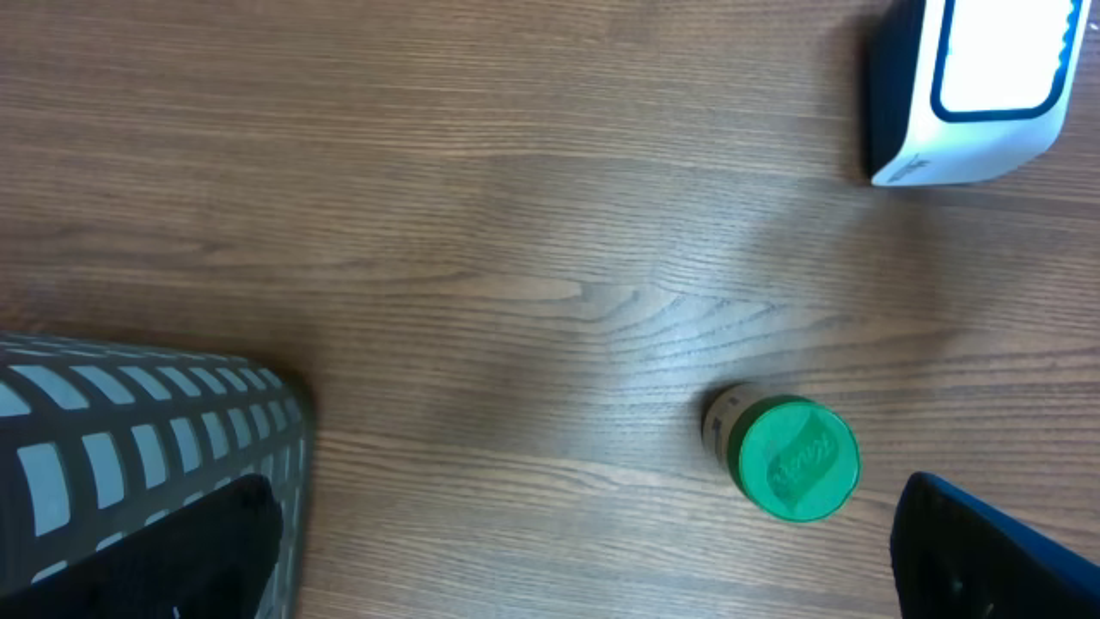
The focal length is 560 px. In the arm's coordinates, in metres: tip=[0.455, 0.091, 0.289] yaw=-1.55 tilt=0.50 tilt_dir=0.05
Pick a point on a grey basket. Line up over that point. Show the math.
Grey basket: at (140, 423)
Where the gripper would land: (556, 378)
Gap right in the picture ≈ -0.149 m
Gap up in the picture ≈ -0.004 m
Picture right, in the arm's axes = (cos(yaw), sin(yaw)) = (cos(-1.55), sin(-1.55)) = (0.021, -1.000)
Picture up, in the arm's axes = (-sin(yaw), cos(yaw)) = (1.000, 0.021)
Move = gap right * picture right + gap up * picture up = -0.149 * (0.021, -1.000) + (-0.004) * (1.000, 0.021) = (-0.007, 0.149) m
Target = tip + move = (0.455, 0.091) + (-0.007, 0.149) = (0.448, 0.240) m
Length of the move = sqrt((-0.007)^2 + 0.149^2) = 0.149 m
Lined up already (within 0.02 m)? 0.149 >= 0.02, so no
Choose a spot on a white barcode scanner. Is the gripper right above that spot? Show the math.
White barcode scanner: at (971, 67)
Where the gripper would land: (556, 378)
Gap right in the picture ≈ 0.233 m
Gap up in the picture ≈ 0.182 m
Picture right, in the arm's axes = (cos(yaw), sin(yaw)) = (cos(-1.55), sin(-1.55)) = (0.021, -1.000)
Picture up, in the arm's axes = (-sin(yaw), cos(yaw)) = (1.000, 0.021)
Move = gap right * picture right + gap up * picture up = 0.233 * (0.021, -1.000) + 0.182 * (1.000, 0.021) = (0.187, -0.229) m
Target = tip + move = (0.455, 0.091) + (0.187, -0.229) = (0.642, -0.138) m
Length of the move = sqrt(0.187^2 + (-0.229)^2) = 0.296 m
Lined up (within 0.02 m)? 0.296 >= 0.02, so no
